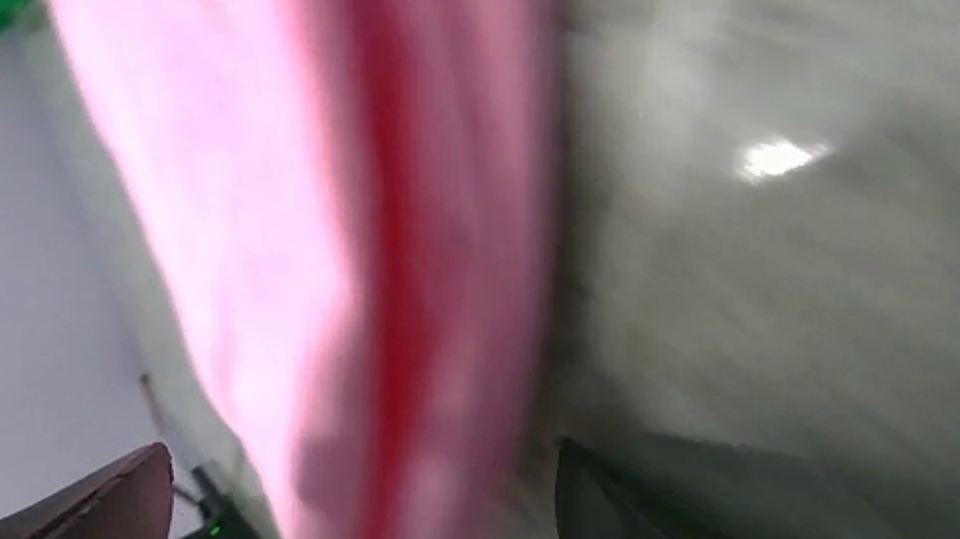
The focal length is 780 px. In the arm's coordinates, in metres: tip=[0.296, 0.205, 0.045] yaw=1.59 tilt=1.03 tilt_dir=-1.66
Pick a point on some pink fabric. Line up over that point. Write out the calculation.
Pink fabric: at (315, 79)
Going straight down, the gripper lands at: (506, 395)
Gap right in the image ≈ -0.019 m
Gap up in the image ≈ 0.068 m
Image right, in the arm's axes = (cos(yaw), sin(yaw)) = (cos(1.59), sin(1.59)) = (-0.019, 1.000)
Image up, in the arm's axes = (-sin(yaw), cos(yaw)) = (-1.000, -0.019)
Move = gap right * image right + gap up * image up = -0.019 * (-0.019, 1.000) + 0.068 * (-1.000, -0.019) = (-0.068, -0.020) m
Target = tip + move = (0.296, 0.205) + (-0.068, -0.020) = (0.228, 0.185) m
Distance to move = sqrt((-0.068)^2 + (-0.020)^2) = 0.071 m
Lined up to begin with (within 0.02 m)? 0.071 >= 0.02, so no
